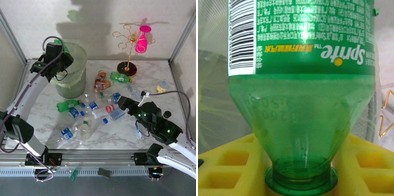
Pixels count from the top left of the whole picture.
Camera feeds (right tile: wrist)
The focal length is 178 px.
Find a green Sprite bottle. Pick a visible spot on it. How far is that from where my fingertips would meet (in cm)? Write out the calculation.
Where the fingertips would meet: at (301, 141), depth: about 9.5 cm
Green Sprite bottle: at (300, 69), depth: about 6.1 cm
Ahead = object depth - fingertip depth = 6.1 - 9.5 = -3.4 cm
Right of the fingertips: about -0.1 cm
Down from the fingertips: about -3.6 cm
Distance = sqrt(ahead^2 + right^2 + down^2) = sqrt((-3.4)^2 + (-0.1)^2 + (-3.6)^2) = 5.0 cm
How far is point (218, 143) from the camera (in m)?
0.34
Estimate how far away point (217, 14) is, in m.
0.22
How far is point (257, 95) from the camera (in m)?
0.06
